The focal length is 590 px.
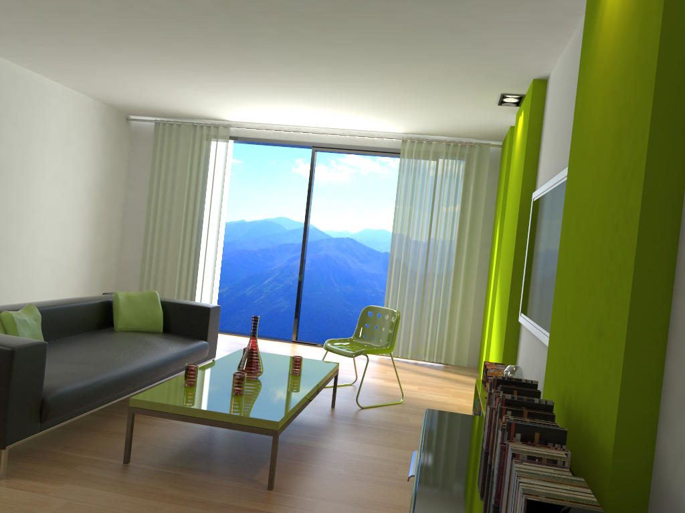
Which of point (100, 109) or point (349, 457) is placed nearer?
point (349, 457)

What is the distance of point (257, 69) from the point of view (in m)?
4.92

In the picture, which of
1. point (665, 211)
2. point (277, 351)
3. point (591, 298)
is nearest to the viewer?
point (665, 211)

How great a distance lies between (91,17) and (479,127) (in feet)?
12.5

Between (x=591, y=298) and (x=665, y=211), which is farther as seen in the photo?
(x=591, y=298)

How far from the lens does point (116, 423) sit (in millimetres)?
3691

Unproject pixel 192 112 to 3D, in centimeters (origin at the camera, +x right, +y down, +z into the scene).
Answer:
(-176, -170, 698)

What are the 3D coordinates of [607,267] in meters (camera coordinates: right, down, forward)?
(0.81, 0.03, 1.82)

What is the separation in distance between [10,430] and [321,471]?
156cm

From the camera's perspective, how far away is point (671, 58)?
5.10 feet

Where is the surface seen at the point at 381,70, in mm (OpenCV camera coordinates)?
(303, -1441, 4589)

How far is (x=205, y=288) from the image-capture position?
7336 millimetres

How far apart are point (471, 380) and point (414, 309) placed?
1.11 metres

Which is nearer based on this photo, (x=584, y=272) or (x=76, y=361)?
(x=584, y=272)

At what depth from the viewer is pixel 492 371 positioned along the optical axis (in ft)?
13.1

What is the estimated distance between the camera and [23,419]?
2848mm

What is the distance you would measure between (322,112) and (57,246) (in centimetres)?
322

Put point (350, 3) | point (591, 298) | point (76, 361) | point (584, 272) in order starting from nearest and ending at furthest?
point (591, 298)
point (584, 272)
point (350, 3)
point (76, 361)

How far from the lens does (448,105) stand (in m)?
5.44

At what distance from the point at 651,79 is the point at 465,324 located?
5.39 m

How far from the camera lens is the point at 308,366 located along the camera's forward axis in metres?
4.34

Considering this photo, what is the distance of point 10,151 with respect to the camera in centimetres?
563

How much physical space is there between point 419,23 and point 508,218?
217cm
